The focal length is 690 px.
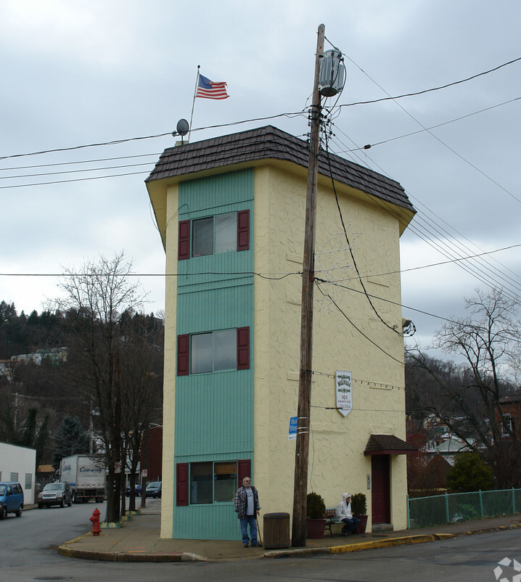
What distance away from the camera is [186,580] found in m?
11.6

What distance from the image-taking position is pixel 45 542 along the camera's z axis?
21.0 meters

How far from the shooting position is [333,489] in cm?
2033

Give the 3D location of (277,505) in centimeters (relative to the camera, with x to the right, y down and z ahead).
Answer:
(46, 576, 1863)

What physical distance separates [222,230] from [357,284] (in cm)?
498

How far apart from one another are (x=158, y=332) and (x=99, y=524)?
80.9 feet

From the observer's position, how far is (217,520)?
62.2ft

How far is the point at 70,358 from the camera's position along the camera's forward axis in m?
40.5

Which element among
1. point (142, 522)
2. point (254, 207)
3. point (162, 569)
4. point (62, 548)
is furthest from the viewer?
point (142, 522)

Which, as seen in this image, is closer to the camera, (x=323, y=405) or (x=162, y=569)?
(x=162, y=569)

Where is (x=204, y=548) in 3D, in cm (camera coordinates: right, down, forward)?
(-136, 624, 1679)

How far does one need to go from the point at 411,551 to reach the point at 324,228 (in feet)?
33.2

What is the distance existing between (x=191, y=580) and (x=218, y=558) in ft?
12.4

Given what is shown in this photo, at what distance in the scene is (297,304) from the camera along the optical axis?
20431 millimetres

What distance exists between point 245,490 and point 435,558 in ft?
16.5

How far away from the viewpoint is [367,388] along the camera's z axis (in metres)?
22.4

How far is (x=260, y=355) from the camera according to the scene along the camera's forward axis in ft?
63.4

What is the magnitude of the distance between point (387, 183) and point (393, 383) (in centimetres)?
697

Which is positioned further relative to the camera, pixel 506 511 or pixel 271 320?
pixel 506 511

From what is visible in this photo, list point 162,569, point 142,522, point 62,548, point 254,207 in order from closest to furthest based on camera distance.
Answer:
point 162,569, point 62,548, point 254,207, point 142,522

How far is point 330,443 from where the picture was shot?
2052 cm

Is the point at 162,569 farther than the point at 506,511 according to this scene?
No

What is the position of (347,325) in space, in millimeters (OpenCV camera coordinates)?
(2764, 1098, 22102)
